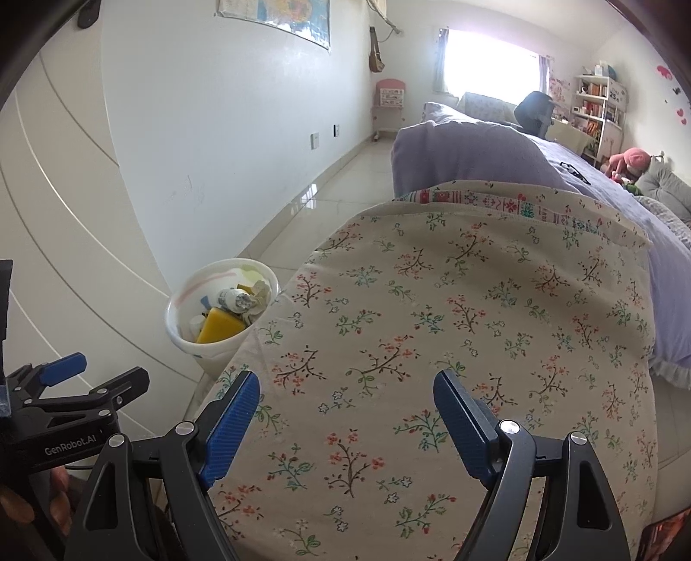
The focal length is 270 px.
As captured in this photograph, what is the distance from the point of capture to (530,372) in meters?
0.24

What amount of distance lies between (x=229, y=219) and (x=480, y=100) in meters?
2.58

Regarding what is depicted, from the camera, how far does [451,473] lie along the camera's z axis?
0.18 m

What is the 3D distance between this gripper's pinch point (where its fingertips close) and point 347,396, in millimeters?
124

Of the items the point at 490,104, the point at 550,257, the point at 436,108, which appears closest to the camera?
the point at 550,257

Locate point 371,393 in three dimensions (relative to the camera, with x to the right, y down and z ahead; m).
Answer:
(0.023, 0.086, 0.244)

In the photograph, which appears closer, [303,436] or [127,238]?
[303,436]

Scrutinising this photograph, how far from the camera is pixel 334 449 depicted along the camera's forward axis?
205 millimetres

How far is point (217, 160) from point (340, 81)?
53.13 inches

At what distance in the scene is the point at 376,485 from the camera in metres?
0.18

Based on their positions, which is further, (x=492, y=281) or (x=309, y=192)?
(x=309, y=192)

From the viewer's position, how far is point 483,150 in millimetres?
289

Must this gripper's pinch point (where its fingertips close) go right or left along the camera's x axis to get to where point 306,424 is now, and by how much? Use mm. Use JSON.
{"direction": "left", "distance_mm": 38}

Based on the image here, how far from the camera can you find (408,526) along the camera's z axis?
0.15m

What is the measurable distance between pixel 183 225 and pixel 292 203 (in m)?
0.65

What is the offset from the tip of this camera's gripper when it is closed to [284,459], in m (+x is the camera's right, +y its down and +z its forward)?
(-0.055, 0.099, 0.069)

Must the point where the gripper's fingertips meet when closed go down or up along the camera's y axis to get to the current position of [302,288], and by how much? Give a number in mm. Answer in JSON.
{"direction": "up", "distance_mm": 57}

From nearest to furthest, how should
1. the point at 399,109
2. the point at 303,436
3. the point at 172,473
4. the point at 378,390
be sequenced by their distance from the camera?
the point at 172,473
the point at 303,436
the point at 378,390
the point at 399,109

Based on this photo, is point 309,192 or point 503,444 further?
point 309,192

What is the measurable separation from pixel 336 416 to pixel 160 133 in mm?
676

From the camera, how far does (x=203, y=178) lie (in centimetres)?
60.1

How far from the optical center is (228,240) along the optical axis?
78.3 centimetres

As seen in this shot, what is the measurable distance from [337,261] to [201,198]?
0.51m

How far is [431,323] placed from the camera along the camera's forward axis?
0.988 ft

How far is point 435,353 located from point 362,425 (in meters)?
0.11

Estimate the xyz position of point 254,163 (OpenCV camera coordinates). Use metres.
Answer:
(-0.330, -0.496, 0.808)

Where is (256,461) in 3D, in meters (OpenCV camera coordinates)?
(-0.080, 0.139, 0.195)
